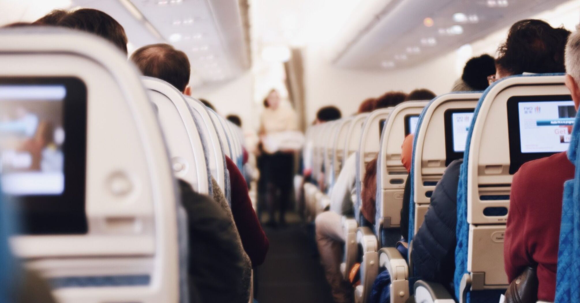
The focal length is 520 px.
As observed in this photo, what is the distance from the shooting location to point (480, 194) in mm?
1830

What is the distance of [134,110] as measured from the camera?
81 cm

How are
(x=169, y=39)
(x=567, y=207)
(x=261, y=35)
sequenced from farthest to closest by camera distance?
(x=261, y=35) → (x=169, y=39) → (x=567, y=207)

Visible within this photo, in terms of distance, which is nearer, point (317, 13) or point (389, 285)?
point (389, 285)

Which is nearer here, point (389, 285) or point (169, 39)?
point (389, 285)

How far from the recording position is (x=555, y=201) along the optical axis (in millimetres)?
1371

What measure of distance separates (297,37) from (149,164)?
1210cm

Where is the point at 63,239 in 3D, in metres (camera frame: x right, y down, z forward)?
(-0.38, 0.15, 0.86)

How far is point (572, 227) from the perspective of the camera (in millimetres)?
1135

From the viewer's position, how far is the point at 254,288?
3316mm

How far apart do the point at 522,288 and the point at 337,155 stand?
3.84 meters

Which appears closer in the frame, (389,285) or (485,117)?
(485,117)

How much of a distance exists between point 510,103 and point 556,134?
218 millimetres

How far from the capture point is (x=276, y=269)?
5.29 metres

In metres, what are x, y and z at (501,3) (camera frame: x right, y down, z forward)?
(2.33, -1.64, 5.70)

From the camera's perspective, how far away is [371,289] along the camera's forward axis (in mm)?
2896

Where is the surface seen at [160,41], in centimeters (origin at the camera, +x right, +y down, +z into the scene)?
(-179, -152, 714)

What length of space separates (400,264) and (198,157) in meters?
1.35

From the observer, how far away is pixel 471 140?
1771 mm

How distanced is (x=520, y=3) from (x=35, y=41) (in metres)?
5.84

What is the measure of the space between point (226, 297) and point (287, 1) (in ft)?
30.3

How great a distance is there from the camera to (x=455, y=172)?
6.57 feet

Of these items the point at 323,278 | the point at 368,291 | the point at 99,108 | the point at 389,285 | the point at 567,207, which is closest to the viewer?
the point at 99,108
